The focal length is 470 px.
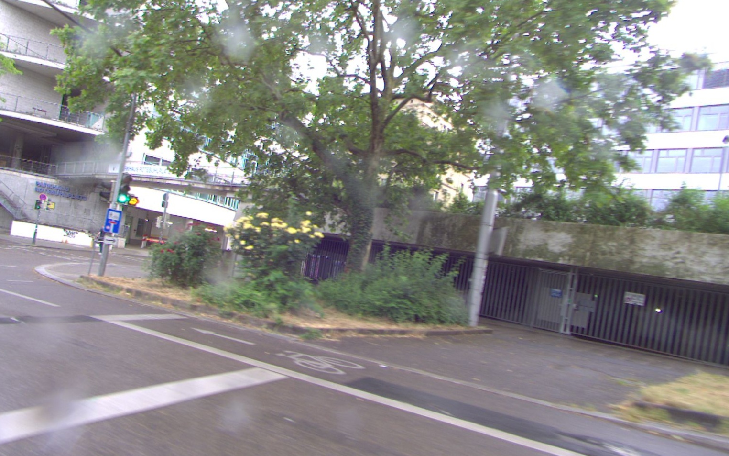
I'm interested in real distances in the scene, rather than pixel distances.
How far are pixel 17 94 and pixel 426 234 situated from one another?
1397 inches

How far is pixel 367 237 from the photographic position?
51.3 ft

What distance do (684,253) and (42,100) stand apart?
44242mm

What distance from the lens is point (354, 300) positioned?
12.8 metres

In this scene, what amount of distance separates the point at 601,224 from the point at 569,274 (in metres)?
2.24

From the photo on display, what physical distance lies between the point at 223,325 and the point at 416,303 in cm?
530

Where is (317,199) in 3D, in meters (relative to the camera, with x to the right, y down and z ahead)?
(-1.74, -0.98, 17.19)

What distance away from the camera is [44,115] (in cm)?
3804

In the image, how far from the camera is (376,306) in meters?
12.2

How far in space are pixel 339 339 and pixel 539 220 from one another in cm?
1240

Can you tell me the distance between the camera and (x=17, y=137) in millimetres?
39394

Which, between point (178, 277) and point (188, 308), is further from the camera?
point (178, 277)

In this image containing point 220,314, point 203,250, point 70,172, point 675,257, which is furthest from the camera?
point 70,172

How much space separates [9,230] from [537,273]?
38068mm

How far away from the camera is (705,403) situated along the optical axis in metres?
6.82

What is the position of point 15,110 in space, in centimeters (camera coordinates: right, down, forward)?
(-2778, -902, 3648)

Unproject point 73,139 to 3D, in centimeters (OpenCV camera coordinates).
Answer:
(-2512, -734, 3977)

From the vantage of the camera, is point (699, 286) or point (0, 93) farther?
point (0, 93)

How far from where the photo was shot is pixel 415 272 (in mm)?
14207

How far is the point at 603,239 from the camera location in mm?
17415

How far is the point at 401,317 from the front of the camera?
39.3 ft

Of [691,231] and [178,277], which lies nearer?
[178,277]

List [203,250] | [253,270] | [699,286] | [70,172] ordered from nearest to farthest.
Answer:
[253,270]
[203,250]
[699,286]
[70,172]
